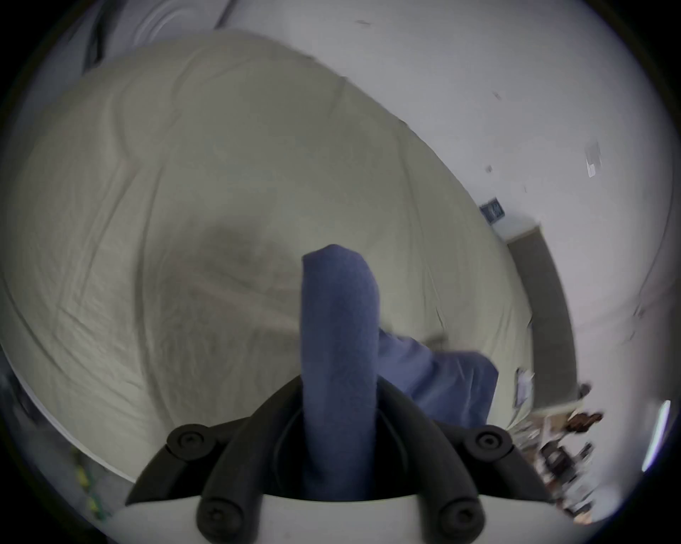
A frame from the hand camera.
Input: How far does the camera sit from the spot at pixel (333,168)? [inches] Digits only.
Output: 11.1
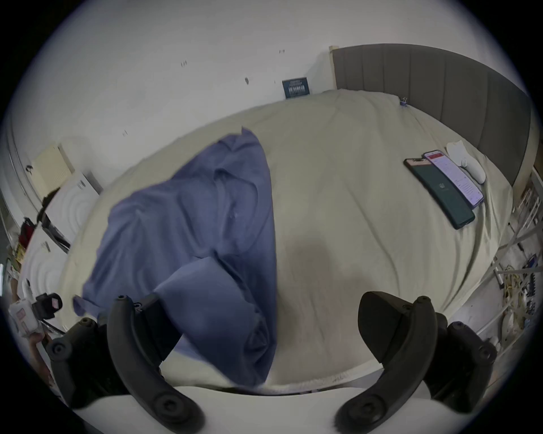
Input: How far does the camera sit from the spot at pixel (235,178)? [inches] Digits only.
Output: 10.8
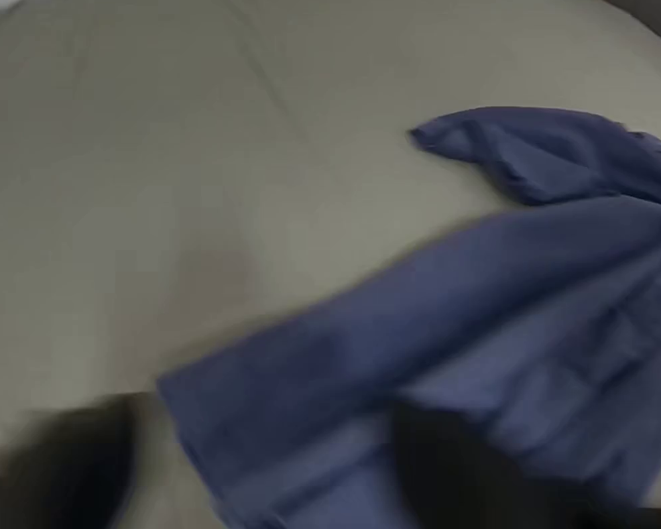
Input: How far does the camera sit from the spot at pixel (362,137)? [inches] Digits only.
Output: 12.0
